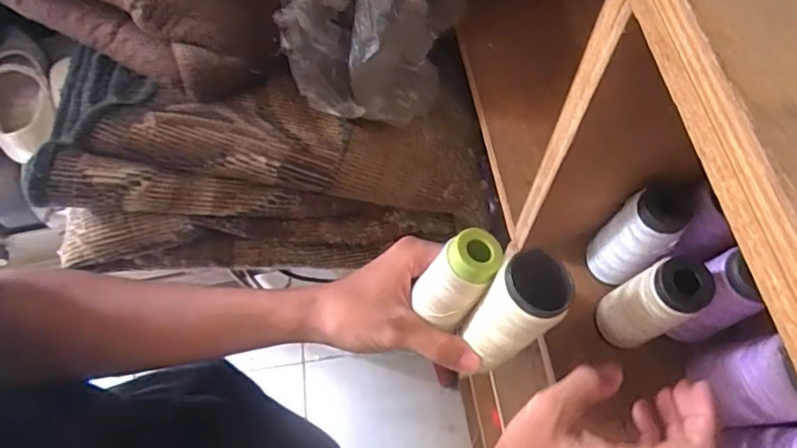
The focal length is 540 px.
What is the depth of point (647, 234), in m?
0.346
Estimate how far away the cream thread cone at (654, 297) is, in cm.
34.3
